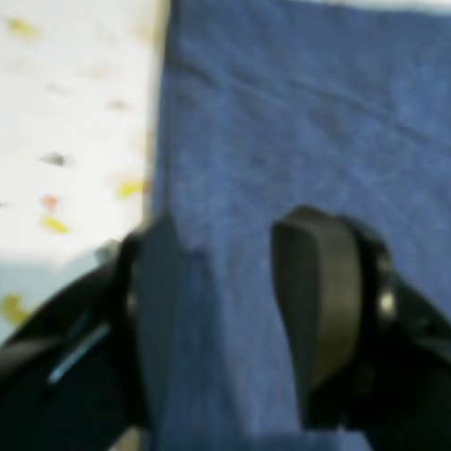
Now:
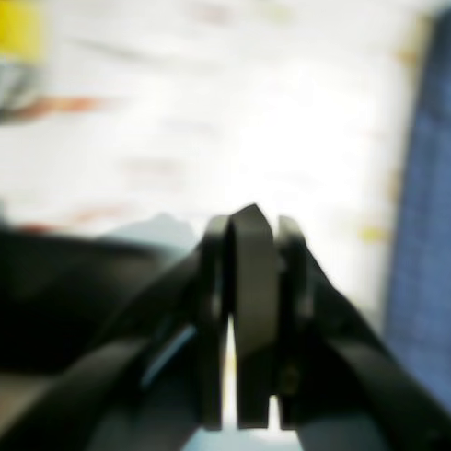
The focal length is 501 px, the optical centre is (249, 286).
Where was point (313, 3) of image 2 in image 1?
[57, 14]
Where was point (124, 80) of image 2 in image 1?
out of view
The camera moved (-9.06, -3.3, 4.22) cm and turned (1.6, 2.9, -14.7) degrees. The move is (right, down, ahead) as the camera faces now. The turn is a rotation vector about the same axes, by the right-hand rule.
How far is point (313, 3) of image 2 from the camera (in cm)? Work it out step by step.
In image 1: (57, 14)
Lens distortion: small
Without the rotation = (57, 14) rotated by (-1.6, -2.9, 14.7) degrees = (105, -16)
Disparity in x = 105 - 313 = -208 px
Pixels from centre = 105 - 249 = -144 px
Depth = (focal length * move right - pixels from centre * move ahead) / disparity = (501 * (-9.06) - (-144) * 4.22) / (-208) = (-4539.06 - (-607.68)) / (-208) = -3931.38 / (-208) = 18.9 cm
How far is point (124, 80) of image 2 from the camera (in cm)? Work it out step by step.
In image 1: out of view, so can't triangulate
Depth by eye: about 15.7 cm
